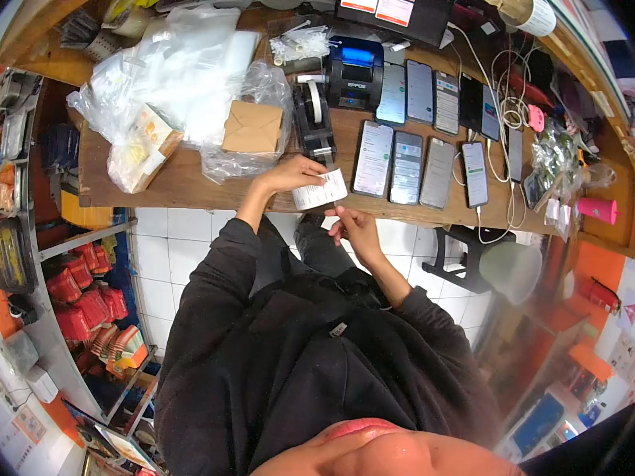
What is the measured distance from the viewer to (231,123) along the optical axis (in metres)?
0.401

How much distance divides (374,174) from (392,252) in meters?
1.010

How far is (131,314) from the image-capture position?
1251 mm

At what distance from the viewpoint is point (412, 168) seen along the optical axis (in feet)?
1.687

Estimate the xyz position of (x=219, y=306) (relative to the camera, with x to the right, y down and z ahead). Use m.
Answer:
(-0.130, 0.092, 0.299)

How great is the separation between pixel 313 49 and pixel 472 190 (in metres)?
0.501

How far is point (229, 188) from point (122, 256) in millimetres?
1265

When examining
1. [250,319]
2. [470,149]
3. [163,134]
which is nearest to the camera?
[250,319]

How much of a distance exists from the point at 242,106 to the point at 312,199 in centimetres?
22.6

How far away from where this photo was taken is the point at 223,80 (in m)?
0.403

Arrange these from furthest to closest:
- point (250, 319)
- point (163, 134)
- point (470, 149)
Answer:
point (470, 149) → point (163, 134) → point (250, 319)

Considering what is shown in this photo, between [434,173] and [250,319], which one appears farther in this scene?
[434,173]

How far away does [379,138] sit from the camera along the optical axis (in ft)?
1.614

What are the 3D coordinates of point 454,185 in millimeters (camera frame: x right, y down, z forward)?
(346, -128, 537)

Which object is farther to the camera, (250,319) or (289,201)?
(289,201)

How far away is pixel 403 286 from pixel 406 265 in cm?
116.1

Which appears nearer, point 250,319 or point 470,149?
point 250,319

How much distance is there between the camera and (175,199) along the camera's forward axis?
488mm

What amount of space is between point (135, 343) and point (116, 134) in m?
1.521

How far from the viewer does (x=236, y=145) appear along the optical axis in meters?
0.412

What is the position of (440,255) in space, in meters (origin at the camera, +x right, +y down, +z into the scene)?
(0.698, 0.101, 1.260)

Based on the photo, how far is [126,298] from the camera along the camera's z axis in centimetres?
122.7

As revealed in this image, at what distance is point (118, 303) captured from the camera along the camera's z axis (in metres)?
1.170
